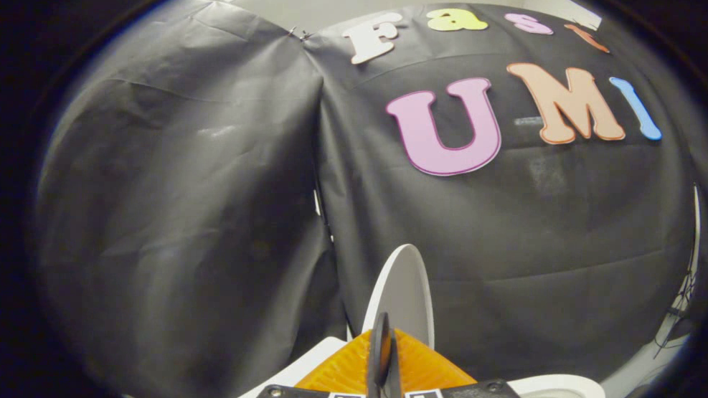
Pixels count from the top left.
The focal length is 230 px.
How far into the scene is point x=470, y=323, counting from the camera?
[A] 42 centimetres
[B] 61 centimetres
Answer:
[A]
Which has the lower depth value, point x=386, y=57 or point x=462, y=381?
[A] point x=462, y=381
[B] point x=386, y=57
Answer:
[A]
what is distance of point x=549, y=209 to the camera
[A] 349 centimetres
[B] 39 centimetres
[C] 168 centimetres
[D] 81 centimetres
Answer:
[B]
